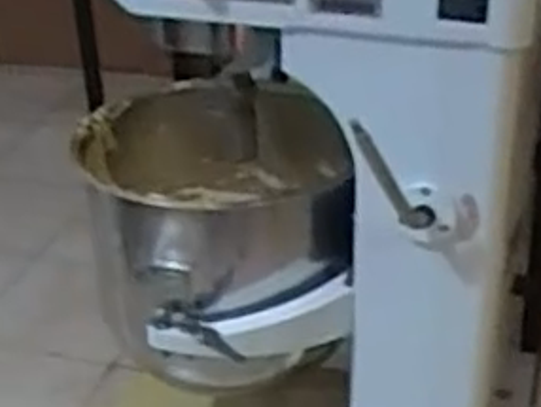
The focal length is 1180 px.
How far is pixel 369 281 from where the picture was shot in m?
1.33

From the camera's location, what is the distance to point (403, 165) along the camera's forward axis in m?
1.35

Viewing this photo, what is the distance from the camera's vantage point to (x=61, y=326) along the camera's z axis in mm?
1995

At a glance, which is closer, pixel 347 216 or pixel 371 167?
pixel 371 167

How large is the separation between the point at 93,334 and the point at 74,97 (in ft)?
3.29

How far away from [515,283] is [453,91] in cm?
35.0

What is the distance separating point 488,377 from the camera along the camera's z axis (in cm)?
142.8

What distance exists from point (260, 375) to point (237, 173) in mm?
304

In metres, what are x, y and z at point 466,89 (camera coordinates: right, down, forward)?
(0.200, -0.116, 1.227)

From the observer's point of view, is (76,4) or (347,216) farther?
(76,4)

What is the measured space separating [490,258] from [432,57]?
0.24 meters

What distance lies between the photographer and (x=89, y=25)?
2.77 m

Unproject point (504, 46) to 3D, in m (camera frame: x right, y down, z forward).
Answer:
(0.224, -0.150, 1.155)

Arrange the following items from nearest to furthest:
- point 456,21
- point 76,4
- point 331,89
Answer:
point 456,21
point 331,89
point 76,4

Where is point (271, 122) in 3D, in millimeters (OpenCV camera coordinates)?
(1, -105, 1548)

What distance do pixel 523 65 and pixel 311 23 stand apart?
210 millimetres

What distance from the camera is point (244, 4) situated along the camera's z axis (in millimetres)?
1196

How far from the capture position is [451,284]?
4.336ft

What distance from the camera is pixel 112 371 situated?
1934 mm

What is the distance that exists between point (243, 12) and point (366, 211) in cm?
24.2

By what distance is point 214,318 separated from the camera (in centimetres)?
134.2

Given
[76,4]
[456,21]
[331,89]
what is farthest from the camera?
[76,4]

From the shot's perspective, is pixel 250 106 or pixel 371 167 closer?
pixel 371 167
